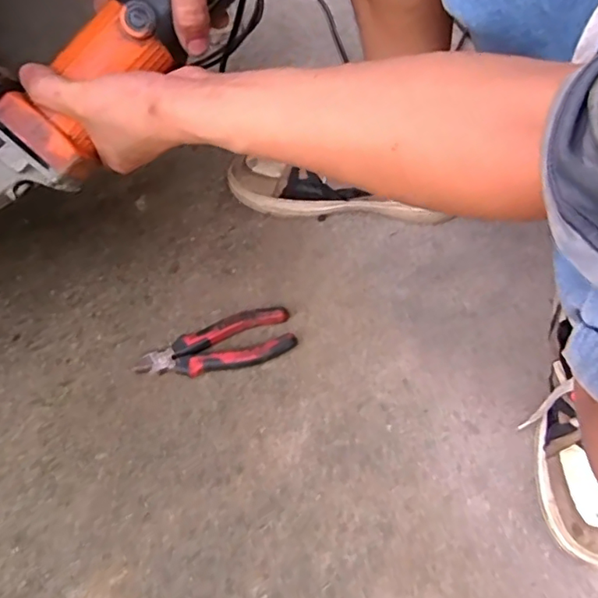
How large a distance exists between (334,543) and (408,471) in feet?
0.30

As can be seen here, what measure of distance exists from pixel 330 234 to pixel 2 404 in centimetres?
38.8

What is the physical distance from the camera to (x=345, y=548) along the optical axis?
1.489 feet

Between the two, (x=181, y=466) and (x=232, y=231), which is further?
(x=232, y=231)

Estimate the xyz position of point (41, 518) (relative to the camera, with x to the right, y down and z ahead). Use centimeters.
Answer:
(-22.7, 19.3, 47.7)

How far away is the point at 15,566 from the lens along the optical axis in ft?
1.50

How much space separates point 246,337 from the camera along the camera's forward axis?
560 mm

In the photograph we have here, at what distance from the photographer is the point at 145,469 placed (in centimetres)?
49.5

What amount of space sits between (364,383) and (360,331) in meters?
0.06

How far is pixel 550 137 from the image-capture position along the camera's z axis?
0.740 feet

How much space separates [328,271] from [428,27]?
0.867 feet

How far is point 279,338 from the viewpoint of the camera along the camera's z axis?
0.54 meters

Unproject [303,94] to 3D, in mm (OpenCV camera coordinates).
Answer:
(3, -120, 310)

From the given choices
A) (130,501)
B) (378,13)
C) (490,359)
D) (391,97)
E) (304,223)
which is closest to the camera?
(391,97)

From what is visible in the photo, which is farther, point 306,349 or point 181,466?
point 306,349

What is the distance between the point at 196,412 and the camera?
0.52 metres

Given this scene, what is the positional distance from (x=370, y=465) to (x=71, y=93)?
38.4cm

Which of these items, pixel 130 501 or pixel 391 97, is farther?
pixel 130 501

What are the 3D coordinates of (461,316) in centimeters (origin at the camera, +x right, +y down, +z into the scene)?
(17.2, 1.8, 56.1)

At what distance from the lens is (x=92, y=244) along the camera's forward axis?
2.095 ft

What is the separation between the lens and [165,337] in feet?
1.85

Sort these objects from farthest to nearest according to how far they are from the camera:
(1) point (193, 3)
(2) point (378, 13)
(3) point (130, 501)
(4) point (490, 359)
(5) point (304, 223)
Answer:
(5) point (304, 223), (4) point (490, 359), (3) point (130, 501), (2) point (378, 13), (1) point (193, 3)

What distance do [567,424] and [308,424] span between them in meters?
0.23
